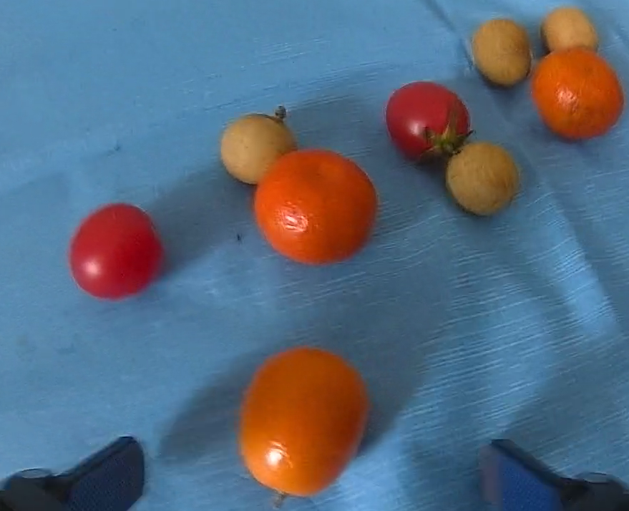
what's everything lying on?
it's all lying on a blue cloth with some creases in it.

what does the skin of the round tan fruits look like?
matte with faint speckles

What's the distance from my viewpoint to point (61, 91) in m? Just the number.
0.207

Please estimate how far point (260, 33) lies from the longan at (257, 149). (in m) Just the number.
0.074

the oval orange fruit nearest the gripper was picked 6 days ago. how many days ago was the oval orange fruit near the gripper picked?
it was picked 6 days ago.

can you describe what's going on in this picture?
a handful of small fruits are scattered about, including red tomatoes, orange citrus fruits and round tan ones that look like longans. the tips of a dark gripper poke in at the bottom corners, with an oval orange fruit between them.

